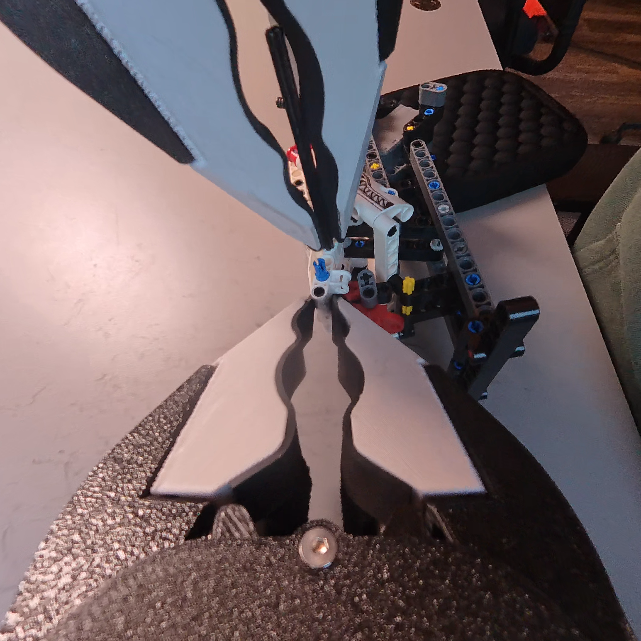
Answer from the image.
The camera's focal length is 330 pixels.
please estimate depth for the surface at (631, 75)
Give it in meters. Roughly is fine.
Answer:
1.72 meters
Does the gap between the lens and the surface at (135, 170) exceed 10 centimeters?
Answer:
yes
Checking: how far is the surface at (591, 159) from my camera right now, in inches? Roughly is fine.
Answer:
14 inches
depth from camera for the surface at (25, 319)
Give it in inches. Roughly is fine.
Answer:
8 inches
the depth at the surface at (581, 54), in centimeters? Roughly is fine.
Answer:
182 centimeters
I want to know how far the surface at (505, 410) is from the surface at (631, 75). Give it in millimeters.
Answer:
2504 millimeters
